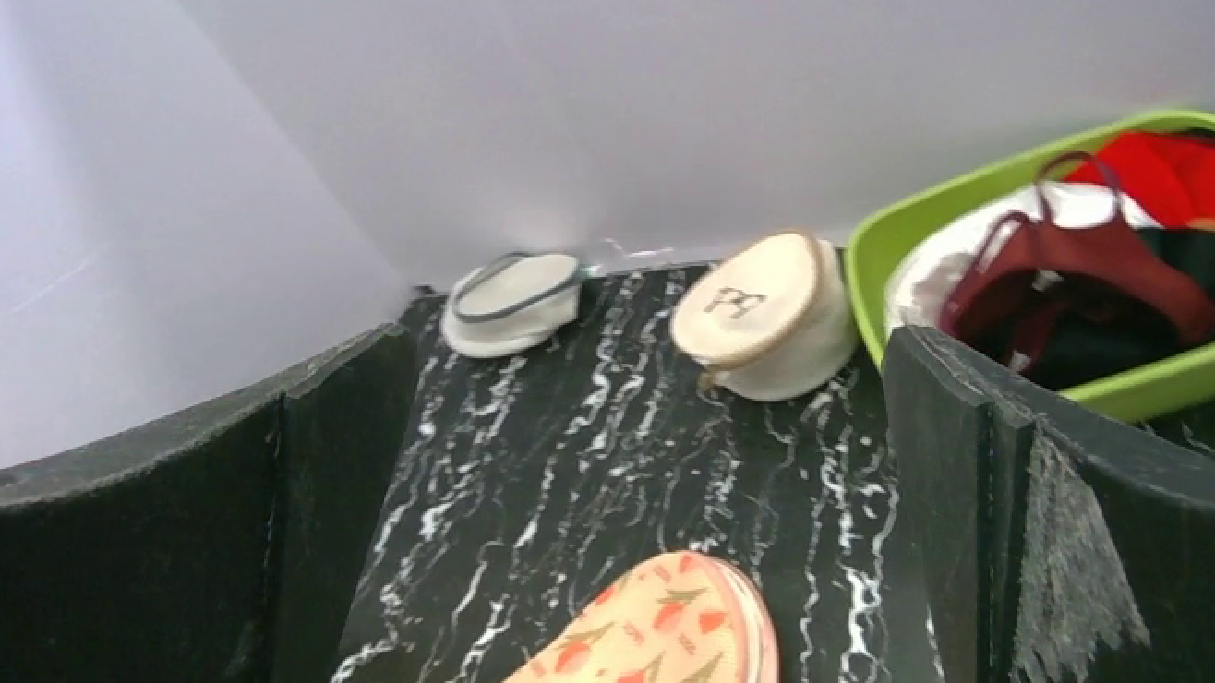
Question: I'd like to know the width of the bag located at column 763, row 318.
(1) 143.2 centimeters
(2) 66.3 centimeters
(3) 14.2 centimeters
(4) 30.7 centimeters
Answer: (3) 14.2 centimeters

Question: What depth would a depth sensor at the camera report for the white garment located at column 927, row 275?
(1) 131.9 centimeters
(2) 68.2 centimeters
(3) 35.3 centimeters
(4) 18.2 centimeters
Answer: (2) 68.2 centimeters

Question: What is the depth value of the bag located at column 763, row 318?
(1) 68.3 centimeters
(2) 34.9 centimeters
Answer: (1) 68.3 centimeters

